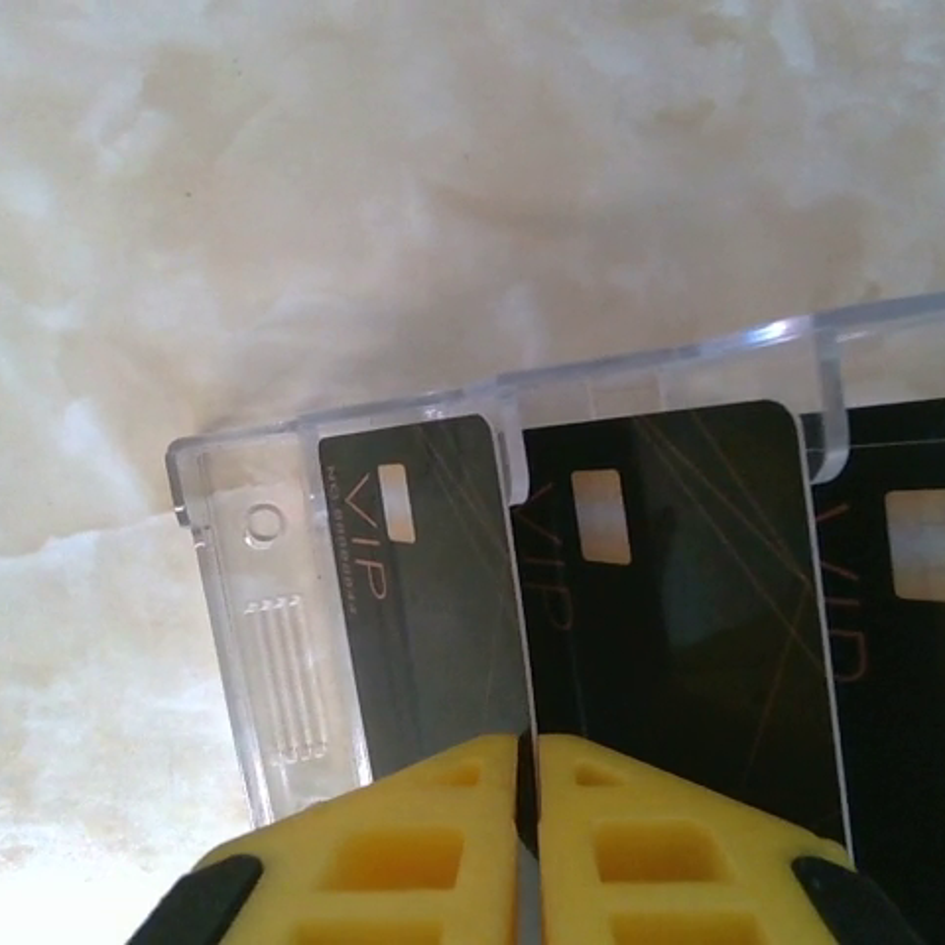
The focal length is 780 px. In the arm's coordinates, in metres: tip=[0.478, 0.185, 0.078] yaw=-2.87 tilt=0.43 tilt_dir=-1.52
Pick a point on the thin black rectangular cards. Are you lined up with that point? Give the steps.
Thin black rectangular cards: at (674, 589)
Going straight down, the gripper lands at: (494, 641)
Offset right in the picture ≈ 0.017 m
Offset up in the picture ≈ 0.022 m
Picture right, in the arm's axes = (cos(yaw), sin(yaw)) = (cos(-2.87), sin(-2.87)) = (-0.963, -0.268)
Picture up, in the arm's axes = (-sin(yaw), cos(yaw)) = (0.268, -0.963)
Move = offset right · picture right + offset up · picture up = 0.017 · (-0.963, -0.268) + 0.022 · (0.268, -0.963) = (-0.010, -0.026) m
Target = tip + move = (0.478, 0.185) + (-0.010, -0.026) = (0.468, 0.159) m
Distance to move = √((-0.010)² + (-0.026)²) = 0.028 m
Lined up (within 0.02 m)? 0.028 ≥ 0.02, so no
